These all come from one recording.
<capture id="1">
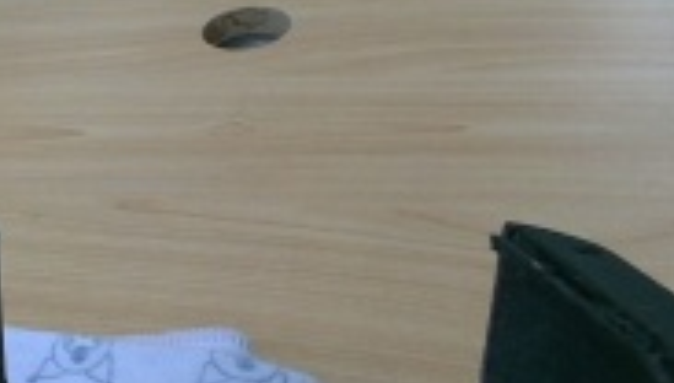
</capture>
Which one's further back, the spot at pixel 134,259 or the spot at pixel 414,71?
the spot at pixel 414,71
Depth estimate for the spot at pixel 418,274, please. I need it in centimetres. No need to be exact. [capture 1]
29cm
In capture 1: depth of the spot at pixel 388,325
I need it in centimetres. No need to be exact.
27cm
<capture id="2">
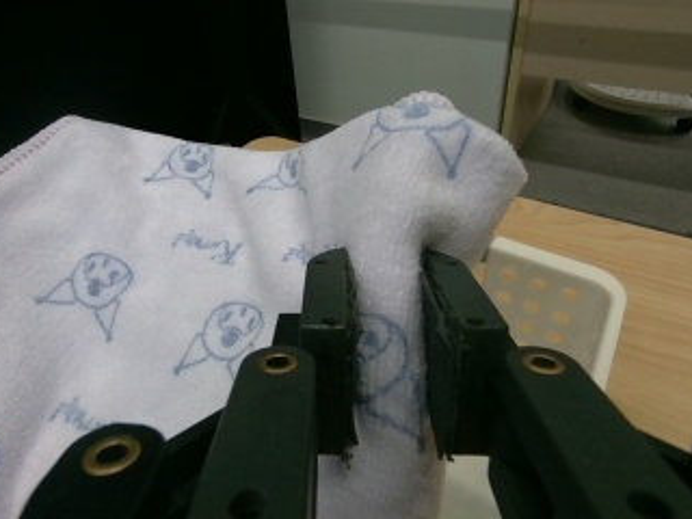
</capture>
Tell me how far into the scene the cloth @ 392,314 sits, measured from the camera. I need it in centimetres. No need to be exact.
9cm
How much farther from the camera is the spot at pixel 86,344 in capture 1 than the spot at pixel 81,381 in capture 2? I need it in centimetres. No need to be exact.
13cm
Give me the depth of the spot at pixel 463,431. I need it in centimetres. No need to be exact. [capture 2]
8cm
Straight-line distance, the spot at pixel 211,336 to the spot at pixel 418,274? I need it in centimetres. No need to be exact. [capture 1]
8cm
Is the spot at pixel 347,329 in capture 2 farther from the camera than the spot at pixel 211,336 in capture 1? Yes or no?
no
